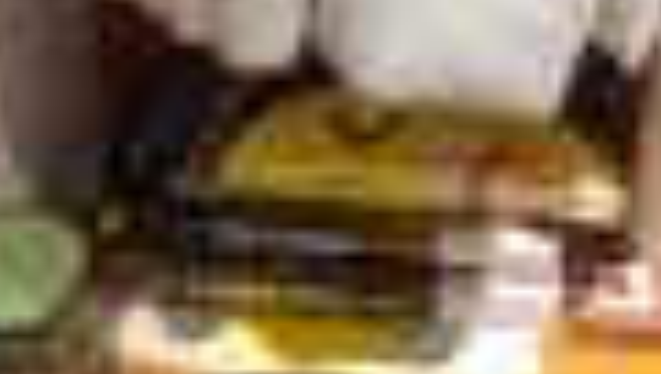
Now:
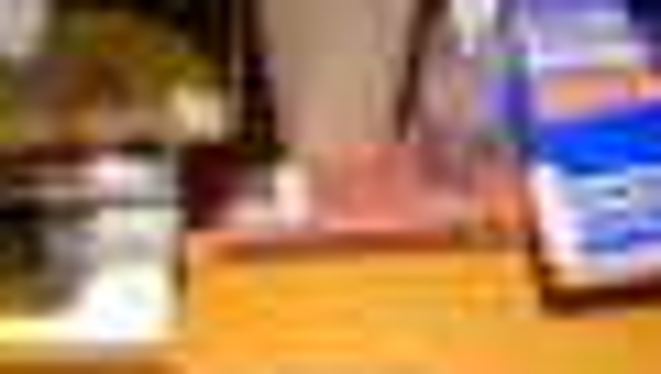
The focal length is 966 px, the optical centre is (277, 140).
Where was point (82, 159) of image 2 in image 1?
[482, 225]
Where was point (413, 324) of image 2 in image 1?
out of view
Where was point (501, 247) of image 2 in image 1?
out of view
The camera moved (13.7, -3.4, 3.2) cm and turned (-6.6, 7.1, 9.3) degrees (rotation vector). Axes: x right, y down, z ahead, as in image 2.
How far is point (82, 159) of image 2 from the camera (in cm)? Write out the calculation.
In image 1: (482, 225)
Lens distortion: small
Corrected for the turn = (482, 225) rotated by (6.6, -7.1, -9.3) degrees = (361, 89)
Parallax in x = 361 - 82 = 279 px
Pixels from centre = 361 - 277 = 84 px
Depth = (focal length · move right - pixels from centre · move ahead) / parallax = (966 · 13.7 - 84 · 3.2) / 279 = (13234.2 - 268.8) / 279 = 12965.4 / 279 = 46.5 cm
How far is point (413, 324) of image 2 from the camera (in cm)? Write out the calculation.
In image 1: out of view, so can't triangulate
Estimated depth ≈ 46.7 cm
